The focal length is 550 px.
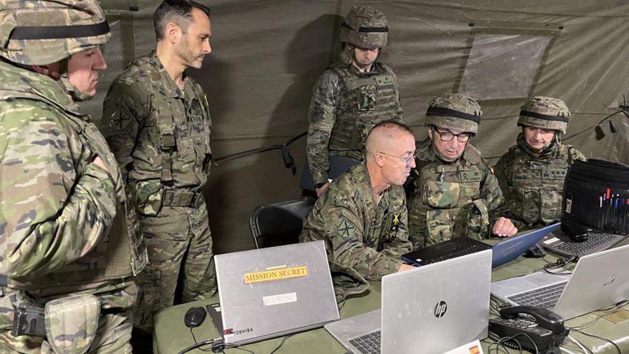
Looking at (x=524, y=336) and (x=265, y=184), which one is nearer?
(x=524, y=336)

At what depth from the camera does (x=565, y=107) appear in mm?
2871

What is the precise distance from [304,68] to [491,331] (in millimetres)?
2067

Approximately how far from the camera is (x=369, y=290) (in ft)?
5.78

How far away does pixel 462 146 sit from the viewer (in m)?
2.57

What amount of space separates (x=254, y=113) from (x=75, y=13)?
1.89 m

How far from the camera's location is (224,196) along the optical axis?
3.20 metres

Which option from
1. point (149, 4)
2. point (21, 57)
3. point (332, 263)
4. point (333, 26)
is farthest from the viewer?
point (333, 26)

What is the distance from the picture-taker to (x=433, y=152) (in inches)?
104

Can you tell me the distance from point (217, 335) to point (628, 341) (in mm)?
1164

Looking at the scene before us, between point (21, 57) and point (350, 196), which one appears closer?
point (21, 57)

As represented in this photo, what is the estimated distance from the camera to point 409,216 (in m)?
2.66

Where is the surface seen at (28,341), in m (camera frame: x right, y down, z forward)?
(-0.69, 0.40, 1.33)

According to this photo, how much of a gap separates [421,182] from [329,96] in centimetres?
67

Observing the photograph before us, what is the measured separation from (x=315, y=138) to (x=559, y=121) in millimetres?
1251

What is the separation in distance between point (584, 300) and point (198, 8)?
1.68 m

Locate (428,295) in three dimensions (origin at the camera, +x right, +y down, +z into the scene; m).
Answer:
(0.27, 0.27, 1.28)

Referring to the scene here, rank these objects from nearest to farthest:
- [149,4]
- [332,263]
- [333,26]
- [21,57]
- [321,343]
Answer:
1. [21,57]
2. [321,343]
3. [332,263]
4. [149,4]
5. [333,26]

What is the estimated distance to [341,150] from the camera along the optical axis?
2.98 meters

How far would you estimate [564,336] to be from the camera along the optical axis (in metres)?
1.49

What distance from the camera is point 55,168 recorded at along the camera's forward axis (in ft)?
3.84

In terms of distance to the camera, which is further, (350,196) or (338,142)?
(338,142)

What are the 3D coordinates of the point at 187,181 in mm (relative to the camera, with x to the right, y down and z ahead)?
(-506, 19, 2203)
